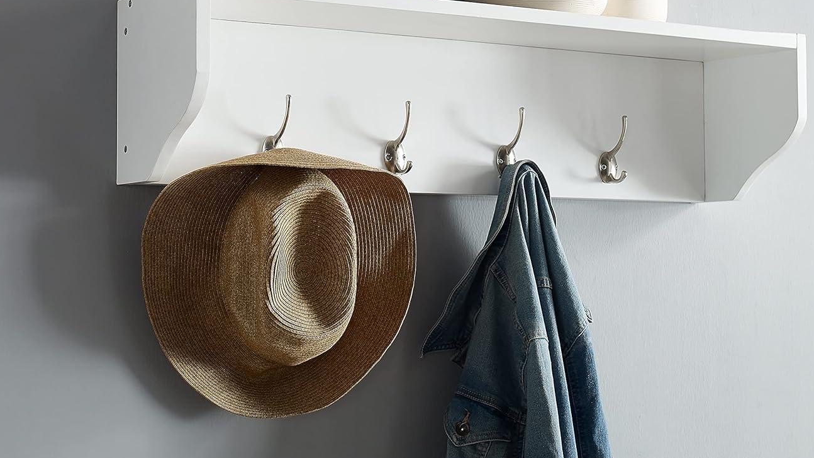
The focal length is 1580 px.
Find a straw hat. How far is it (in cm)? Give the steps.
Pixel: (278, 277)
Edges: (159, 341), (412, 209)
Apparent size = sqrt((412 - 159)^2 + (341 - 209)^2) = 285 px
Physical size ≈ 35.4 cm
Distance = focal length * physical size / apparent size = 1580 * 35.4 / 285 = 196.3 cm
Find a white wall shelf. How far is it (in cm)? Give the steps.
Pixel: (451, 91)
Edges: (121, 67), (805, 114)
Apparent size = sqrt((805 - 121)^2 + (114 - 67)^2) = 686 px
Physical size ≈ 93.3 cm
Distance = focal length * physical size / apparent size = 1580 * 93.3 / 686 = 214.9 cm
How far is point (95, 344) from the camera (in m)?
1.96
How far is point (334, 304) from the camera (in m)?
1.93
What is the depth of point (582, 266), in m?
2.32
